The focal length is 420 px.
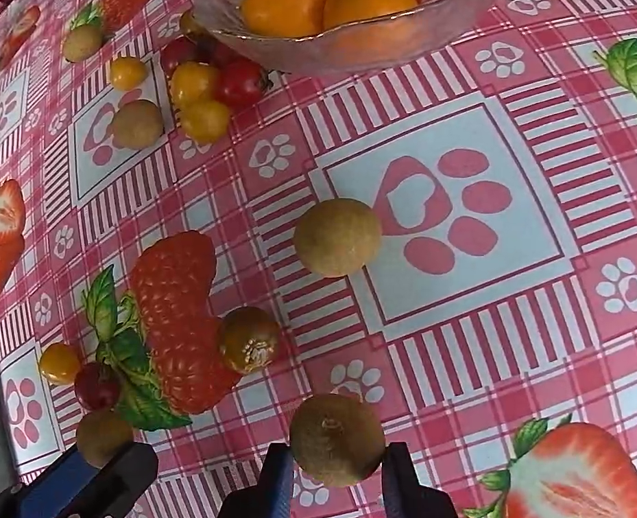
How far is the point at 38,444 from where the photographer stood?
19.2 centimetres

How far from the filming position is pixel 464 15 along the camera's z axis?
11.5cm

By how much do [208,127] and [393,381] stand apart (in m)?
0.12

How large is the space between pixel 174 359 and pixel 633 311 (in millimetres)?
175

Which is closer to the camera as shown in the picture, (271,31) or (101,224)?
(271,31)

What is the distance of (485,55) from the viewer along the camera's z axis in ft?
0.47

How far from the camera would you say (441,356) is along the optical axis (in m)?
0.13

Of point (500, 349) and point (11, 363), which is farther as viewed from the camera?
point (11, 363)

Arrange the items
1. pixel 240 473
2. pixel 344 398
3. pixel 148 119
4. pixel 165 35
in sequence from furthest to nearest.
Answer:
1. pixel 165 35
2. pixel 148 119
3. pixel 240 473
4. pixel 344 398

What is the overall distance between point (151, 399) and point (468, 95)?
0.581 ft

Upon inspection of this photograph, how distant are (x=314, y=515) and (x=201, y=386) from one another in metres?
0.07

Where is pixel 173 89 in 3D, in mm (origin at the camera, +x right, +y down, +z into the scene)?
(-64, -78, 170)

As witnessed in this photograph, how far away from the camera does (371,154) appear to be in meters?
0.15

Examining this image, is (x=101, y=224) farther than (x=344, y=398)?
Yes

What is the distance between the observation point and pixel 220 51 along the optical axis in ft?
0.55

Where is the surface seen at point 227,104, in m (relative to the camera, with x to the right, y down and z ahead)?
(-0.038, -0.066, 0.167)

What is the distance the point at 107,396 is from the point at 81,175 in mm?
125

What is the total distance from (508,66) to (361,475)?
0.15 metres

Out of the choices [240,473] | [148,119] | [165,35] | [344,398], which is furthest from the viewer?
[165,35]

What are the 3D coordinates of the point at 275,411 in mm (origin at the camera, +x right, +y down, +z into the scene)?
(-16, 55, 146)

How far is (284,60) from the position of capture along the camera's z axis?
0.441ft

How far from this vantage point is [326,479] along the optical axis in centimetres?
10.5

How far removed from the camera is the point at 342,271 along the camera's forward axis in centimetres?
13.2
